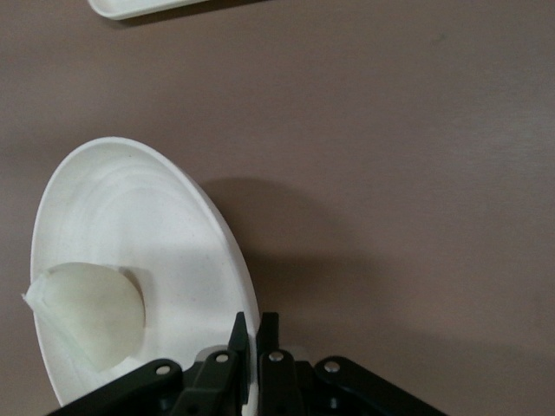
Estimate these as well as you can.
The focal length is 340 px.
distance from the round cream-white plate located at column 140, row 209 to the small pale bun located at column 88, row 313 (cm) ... 6
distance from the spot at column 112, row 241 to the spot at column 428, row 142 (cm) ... 20
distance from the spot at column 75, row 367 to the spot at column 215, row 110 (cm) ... 20
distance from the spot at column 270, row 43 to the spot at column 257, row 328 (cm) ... 18
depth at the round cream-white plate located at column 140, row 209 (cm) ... 20
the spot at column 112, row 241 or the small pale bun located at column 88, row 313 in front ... small pale bun located at column 88, row 313
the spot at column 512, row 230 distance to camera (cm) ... 17
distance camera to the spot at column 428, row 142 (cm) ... 19
